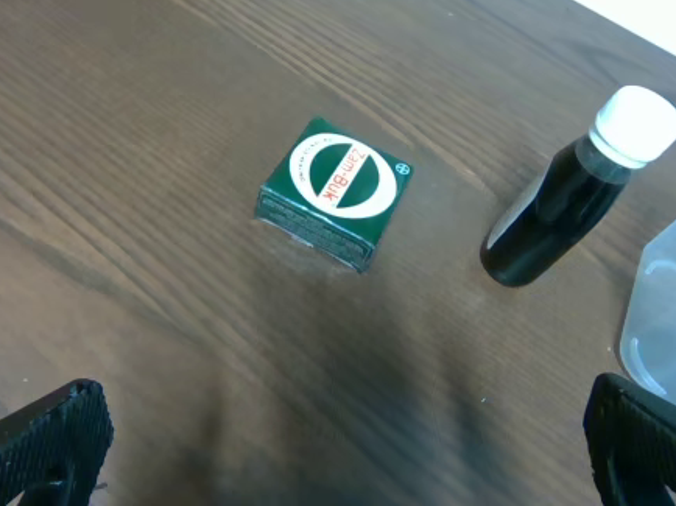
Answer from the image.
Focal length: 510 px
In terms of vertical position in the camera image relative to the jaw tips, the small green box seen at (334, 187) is further up.
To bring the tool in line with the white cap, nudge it right.
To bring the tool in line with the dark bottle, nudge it right.
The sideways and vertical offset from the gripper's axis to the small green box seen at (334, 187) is 1 mm left and 21 mm down.
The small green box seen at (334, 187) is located 164 mm from the end effector's fingertips.
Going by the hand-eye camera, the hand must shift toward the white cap up.
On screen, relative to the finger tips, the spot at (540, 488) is lower.
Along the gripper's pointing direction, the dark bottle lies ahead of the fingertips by 144 mm.
